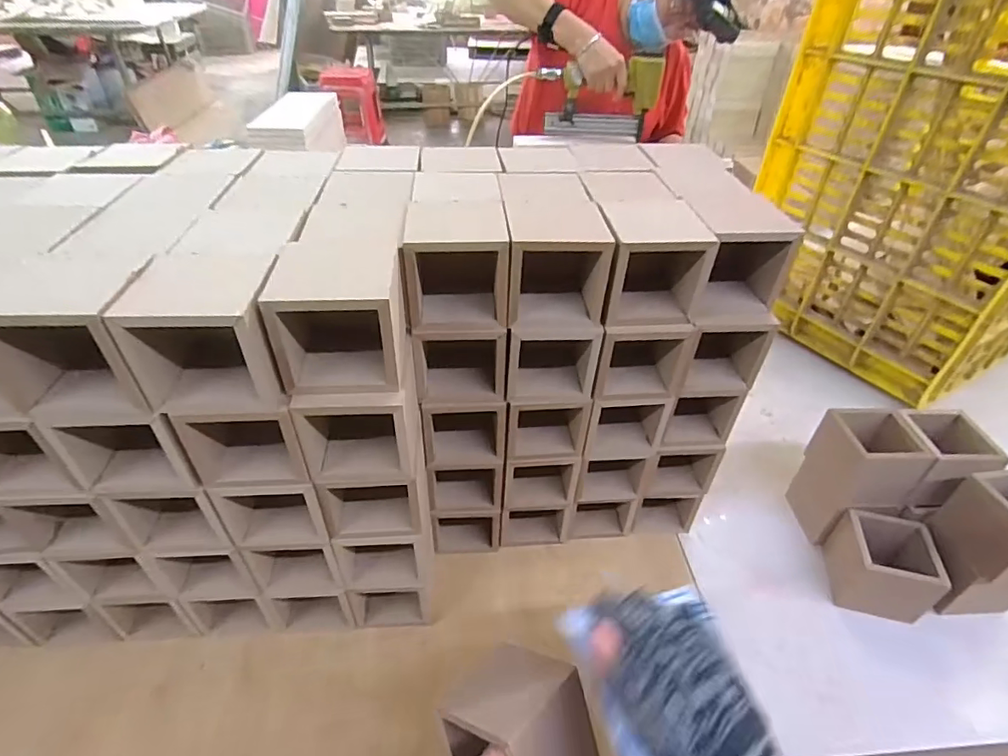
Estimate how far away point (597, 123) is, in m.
1.058
